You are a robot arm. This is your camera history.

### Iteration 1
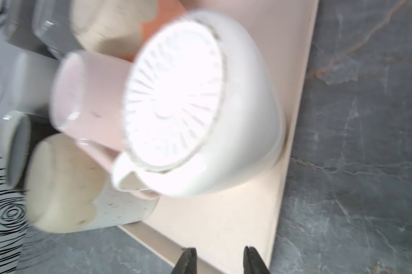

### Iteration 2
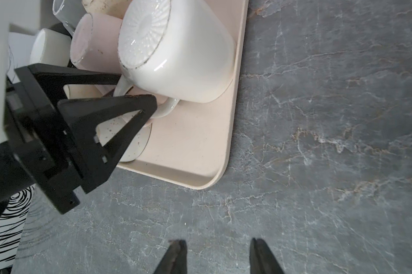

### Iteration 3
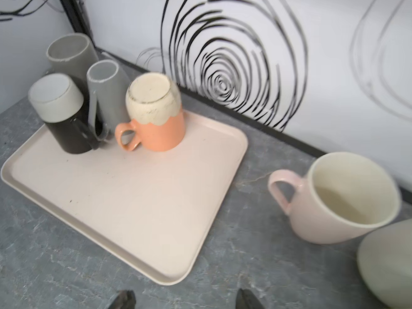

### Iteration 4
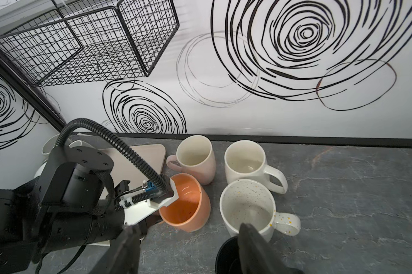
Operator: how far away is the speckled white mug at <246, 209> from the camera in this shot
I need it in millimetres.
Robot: 392 mm
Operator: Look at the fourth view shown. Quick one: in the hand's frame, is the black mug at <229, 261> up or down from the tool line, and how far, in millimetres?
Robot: 241 mm down
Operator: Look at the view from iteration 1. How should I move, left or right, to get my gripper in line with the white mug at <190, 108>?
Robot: left
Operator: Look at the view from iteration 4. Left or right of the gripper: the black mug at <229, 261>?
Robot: right
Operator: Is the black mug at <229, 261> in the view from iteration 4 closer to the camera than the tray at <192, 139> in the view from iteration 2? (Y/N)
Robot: N
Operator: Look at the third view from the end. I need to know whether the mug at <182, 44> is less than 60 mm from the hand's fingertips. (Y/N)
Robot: N
